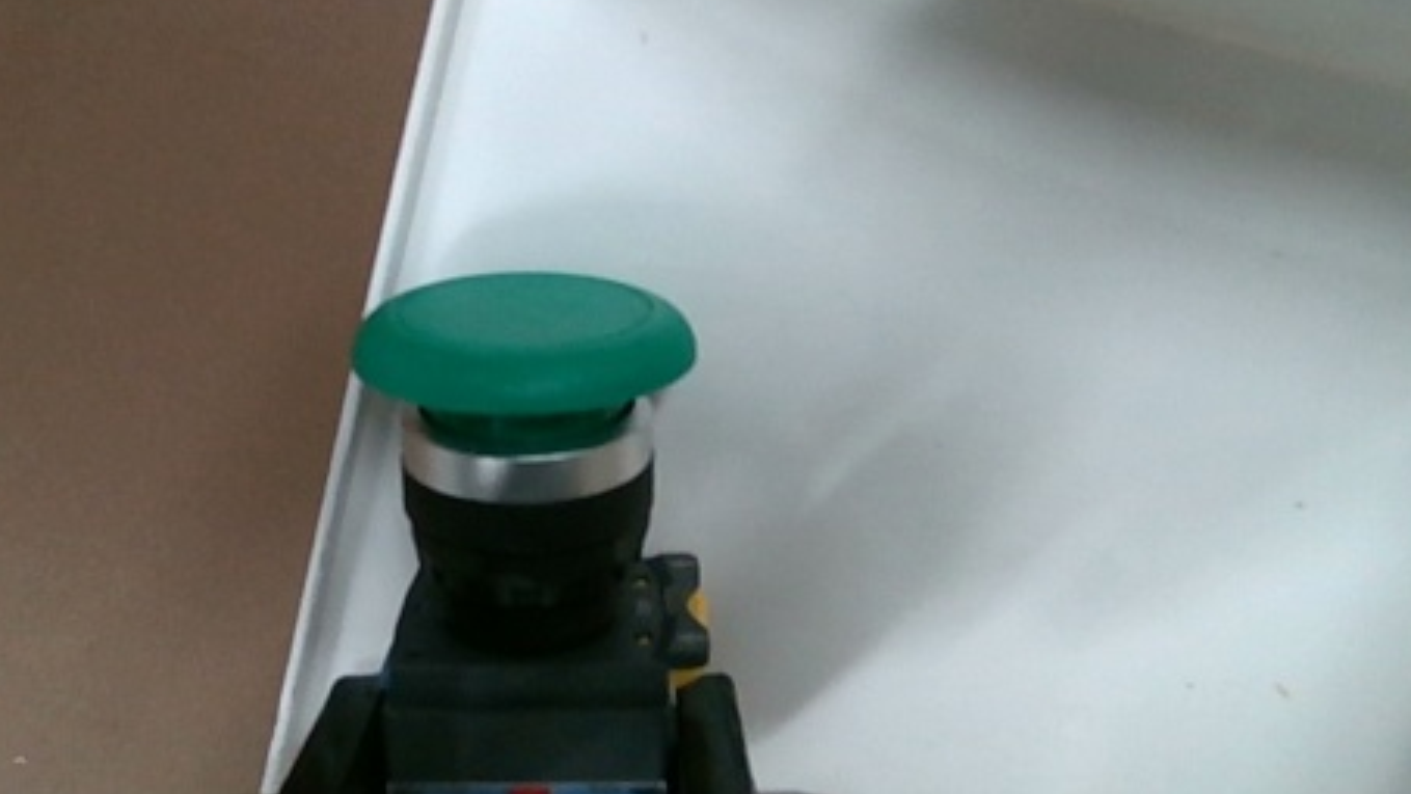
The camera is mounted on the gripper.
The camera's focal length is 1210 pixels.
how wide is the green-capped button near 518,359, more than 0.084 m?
No

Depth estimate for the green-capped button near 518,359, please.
13.4 cm

